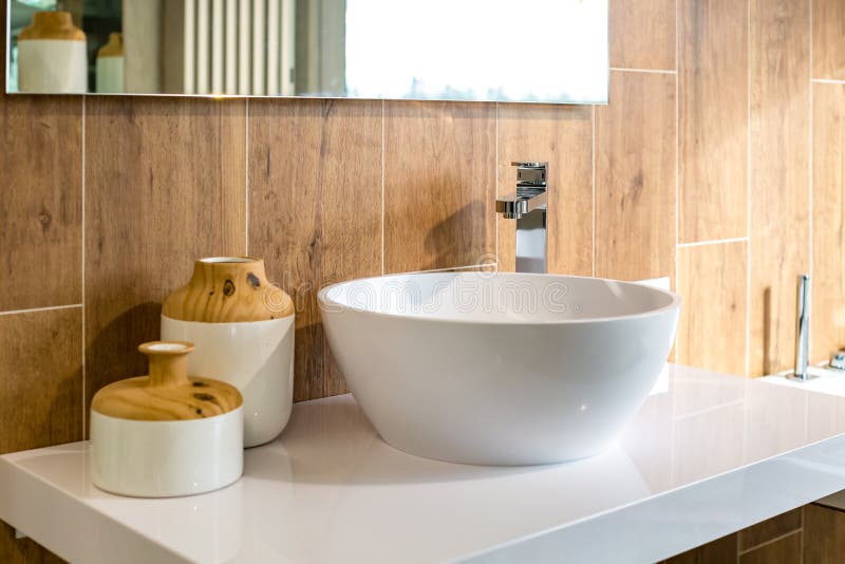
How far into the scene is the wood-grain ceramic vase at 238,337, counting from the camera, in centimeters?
178.8

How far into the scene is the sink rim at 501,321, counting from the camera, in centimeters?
186.2

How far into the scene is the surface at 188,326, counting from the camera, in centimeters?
178.3

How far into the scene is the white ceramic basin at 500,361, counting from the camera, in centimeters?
168.2

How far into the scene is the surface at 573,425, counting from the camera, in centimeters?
174.3

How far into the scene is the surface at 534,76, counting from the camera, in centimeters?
225.4

